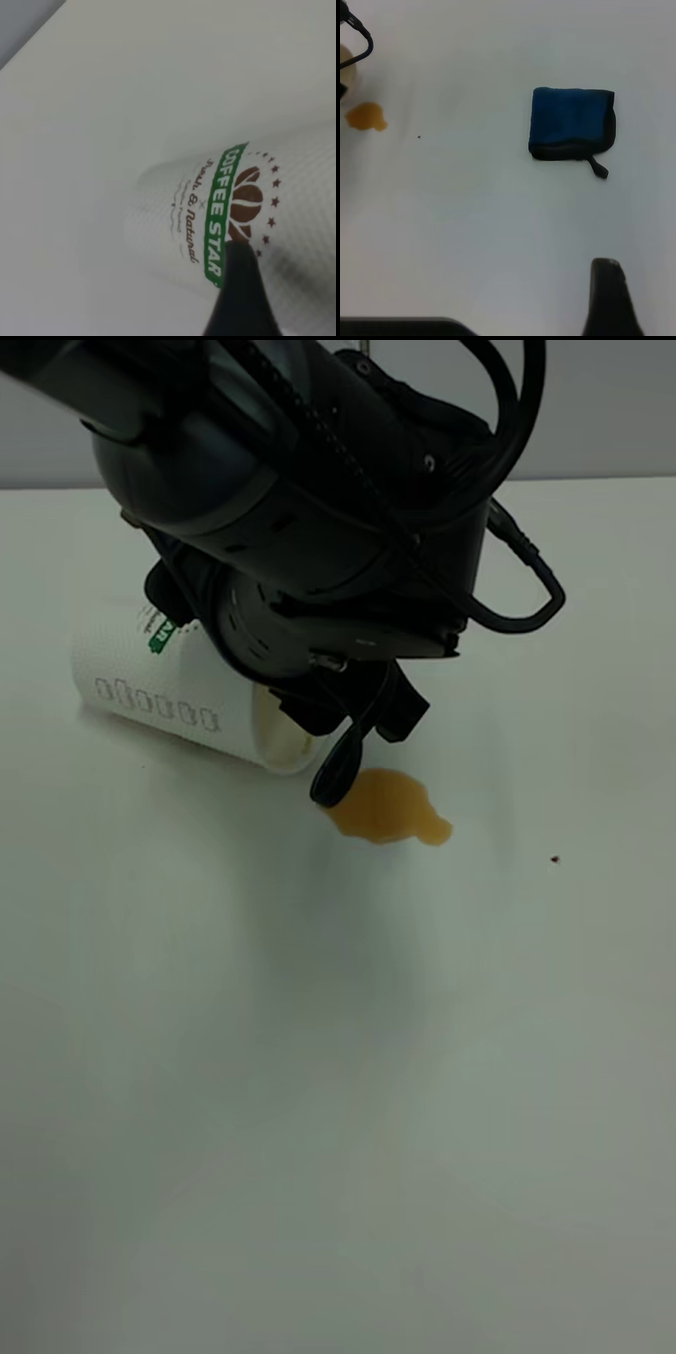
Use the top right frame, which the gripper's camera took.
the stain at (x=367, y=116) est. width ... 55 millimeters
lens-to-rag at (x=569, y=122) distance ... 567 millimeters
